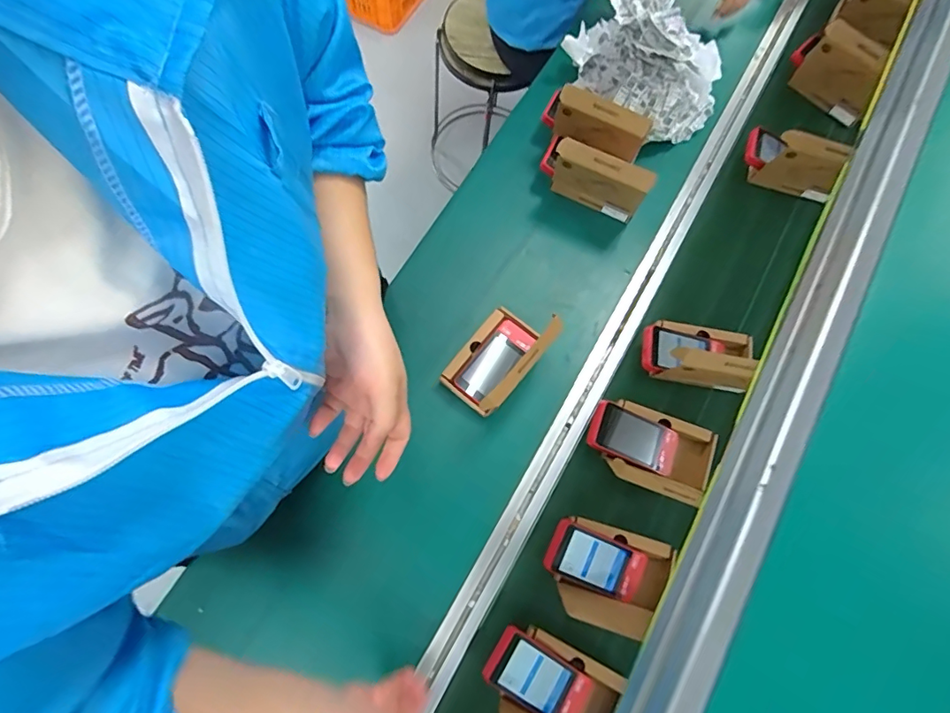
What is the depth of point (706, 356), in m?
0.62
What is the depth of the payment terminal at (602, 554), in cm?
61.1
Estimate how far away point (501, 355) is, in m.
0.60
